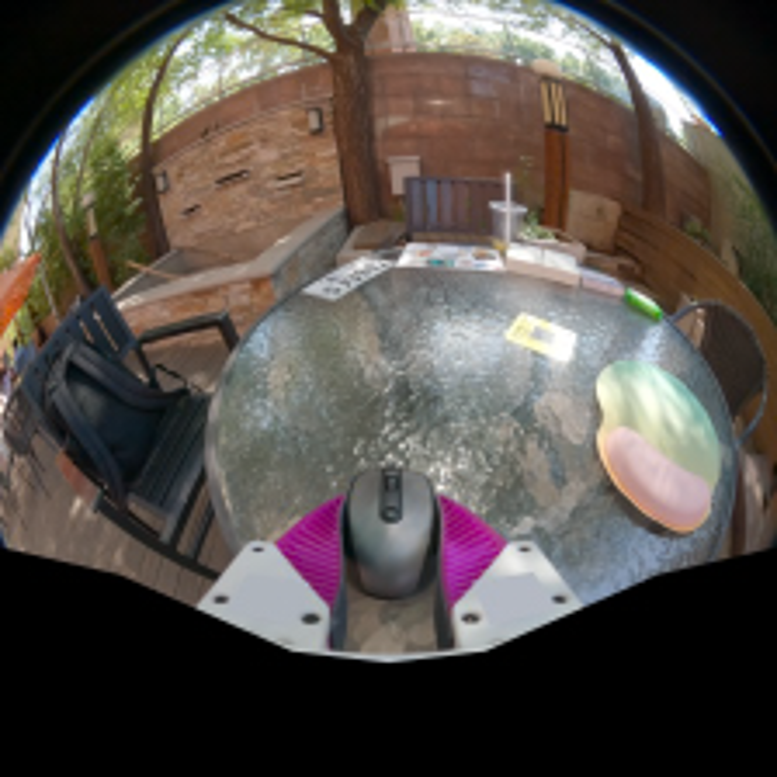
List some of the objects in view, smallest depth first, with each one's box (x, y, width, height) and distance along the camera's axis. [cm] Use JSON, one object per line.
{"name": "yellow card", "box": [506, 312, 70, 49], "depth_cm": 35.4}
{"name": "black and white paper", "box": [302, 257, 93, 45], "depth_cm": 51.9}
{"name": "clear plastic cup", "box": [489, 201, 38, 52], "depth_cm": 55.5}

